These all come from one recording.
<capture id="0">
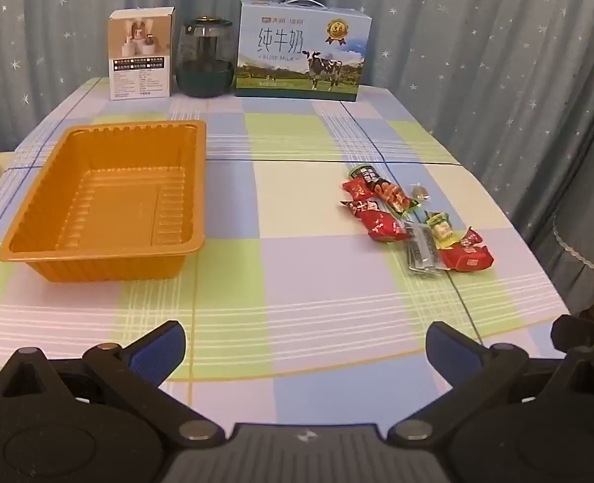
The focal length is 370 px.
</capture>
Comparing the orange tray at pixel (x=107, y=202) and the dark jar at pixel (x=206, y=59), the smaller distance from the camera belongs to the orange tray.
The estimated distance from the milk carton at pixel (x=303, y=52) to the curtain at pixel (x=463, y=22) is 54.4 cm.
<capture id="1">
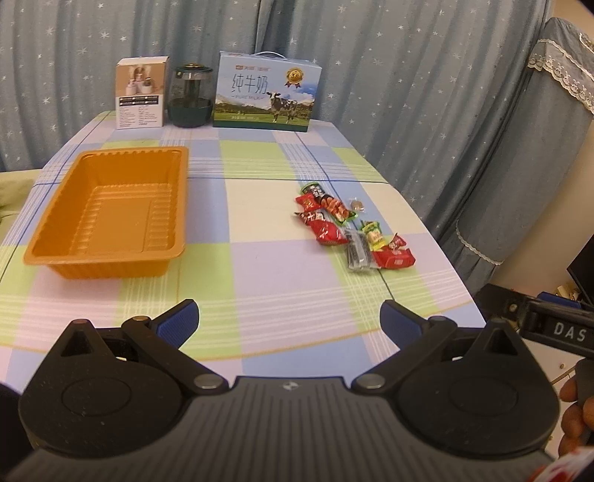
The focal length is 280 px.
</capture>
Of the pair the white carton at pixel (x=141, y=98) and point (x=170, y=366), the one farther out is the white carton at pixel (x=141, y=98).
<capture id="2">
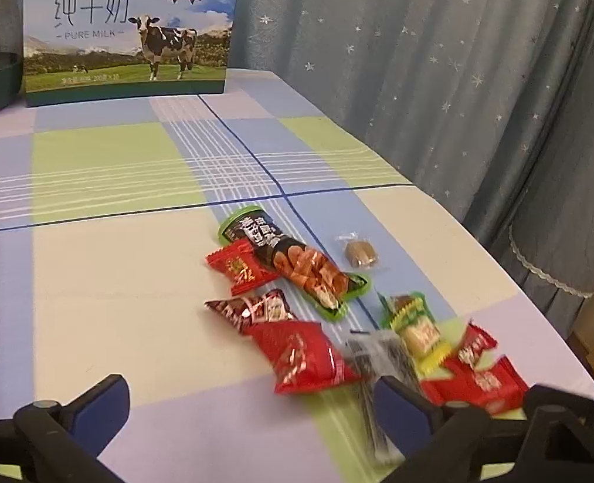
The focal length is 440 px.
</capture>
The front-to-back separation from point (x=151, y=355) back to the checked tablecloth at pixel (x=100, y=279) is 3.7 cm.
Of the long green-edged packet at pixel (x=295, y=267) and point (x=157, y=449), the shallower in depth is point (x=157, y=449).
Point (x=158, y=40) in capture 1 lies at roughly 64.5 cm from the camera.
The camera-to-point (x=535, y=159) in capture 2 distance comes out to 126.4 cm.
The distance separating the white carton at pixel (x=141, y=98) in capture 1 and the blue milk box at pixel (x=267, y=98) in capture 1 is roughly 34.3 cm.
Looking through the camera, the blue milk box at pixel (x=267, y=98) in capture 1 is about 68.9 cm away.
